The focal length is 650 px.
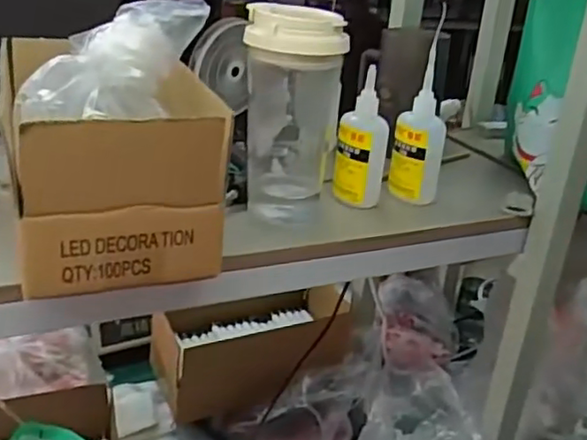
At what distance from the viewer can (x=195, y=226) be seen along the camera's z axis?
1.567ft

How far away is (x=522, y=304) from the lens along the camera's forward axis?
2.292ft

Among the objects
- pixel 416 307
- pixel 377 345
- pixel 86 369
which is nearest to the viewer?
pixel 86 369

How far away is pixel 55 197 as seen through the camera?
0.425 meters

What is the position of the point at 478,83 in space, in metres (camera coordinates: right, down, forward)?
(0.293, -0.216, 1.018)

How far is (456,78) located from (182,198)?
71.4cm

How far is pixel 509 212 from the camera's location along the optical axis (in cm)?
68.3

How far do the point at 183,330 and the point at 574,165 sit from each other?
618 millimetres

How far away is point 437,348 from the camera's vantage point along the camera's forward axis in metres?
1.123

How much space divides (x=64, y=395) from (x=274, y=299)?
1.228 feet

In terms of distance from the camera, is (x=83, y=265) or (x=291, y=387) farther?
(x=291, y=387)

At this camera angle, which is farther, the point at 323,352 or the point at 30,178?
the point at 323,352

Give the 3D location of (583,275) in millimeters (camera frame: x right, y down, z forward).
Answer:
(396, 76, 884)

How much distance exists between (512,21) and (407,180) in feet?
1.456

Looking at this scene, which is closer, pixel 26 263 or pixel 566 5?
pixel 26 263

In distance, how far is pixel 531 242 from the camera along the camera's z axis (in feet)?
2.231

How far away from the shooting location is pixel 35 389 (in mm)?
848

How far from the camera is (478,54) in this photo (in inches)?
39.62

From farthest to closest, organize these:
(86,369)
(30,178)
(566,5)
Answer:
(86,369) → (566,5) → (30,178)

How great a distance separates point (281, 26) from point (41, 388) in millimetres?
589

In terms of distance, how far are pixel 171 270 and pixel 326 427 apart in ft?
1.637

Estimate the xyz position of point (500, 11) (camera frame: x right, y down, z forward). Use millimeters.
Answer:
(313, -316, 971)

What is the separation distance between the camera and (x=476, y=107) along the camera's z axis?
40.51 inches
